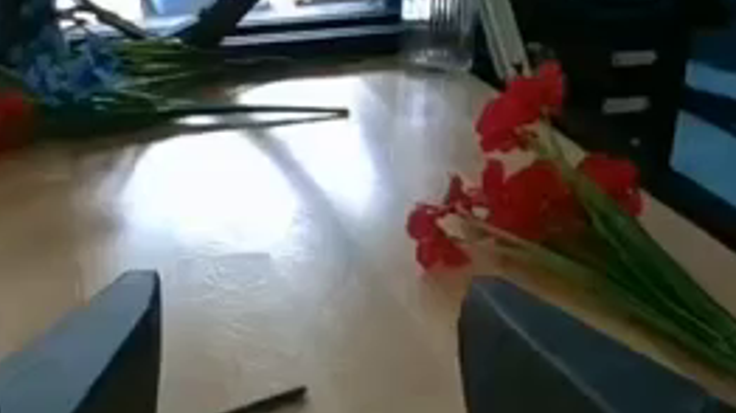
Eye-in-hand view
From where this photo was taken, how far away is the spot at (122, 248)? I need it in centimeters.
45.9 centimeters.

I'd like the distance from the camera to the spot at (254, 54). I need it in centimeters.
74.0 centimeters.

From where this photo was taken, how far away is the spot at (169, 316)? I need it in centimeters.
41.0 centimeters.

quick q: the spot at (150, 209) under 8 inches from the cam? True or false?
False.

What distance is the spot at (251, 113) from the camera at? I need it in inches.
25.2 inches.

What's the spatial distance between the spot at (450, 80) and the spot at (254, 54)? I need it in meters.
0.160 meters.

